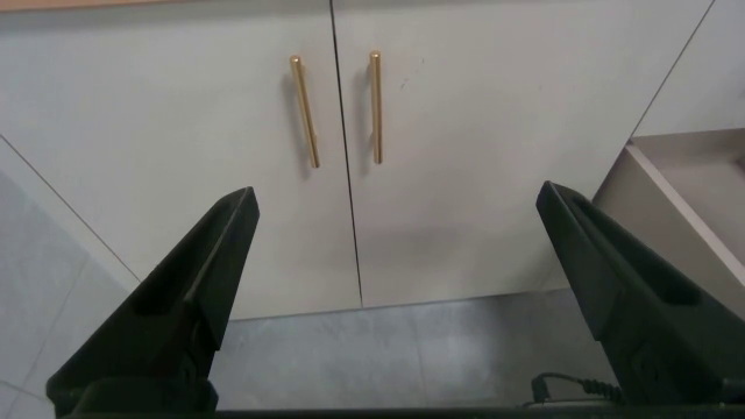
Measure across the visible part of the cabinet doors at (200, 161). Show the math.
True span ≈ 35.8 cm
Endpoints: (38, 172), (342, 152)
Span in the image = √((342 - 38)² + (172 - 152)²) = 305 px
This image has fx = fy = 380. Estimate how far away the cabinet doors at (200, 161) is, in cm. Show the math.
Depth = focal length · true span / span in the image = 380 · 35.8 / 305 = 44.6 cm
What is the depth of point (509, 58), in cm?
39.2
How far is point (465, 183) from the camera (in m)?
0.53
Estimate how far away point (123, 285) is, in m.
0.64
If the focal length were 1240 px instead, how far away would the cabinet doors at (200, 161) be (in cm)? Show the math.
Depth = focal length · true span / span in the image = 1240 · 35.8 / 305 = 145.5 cm
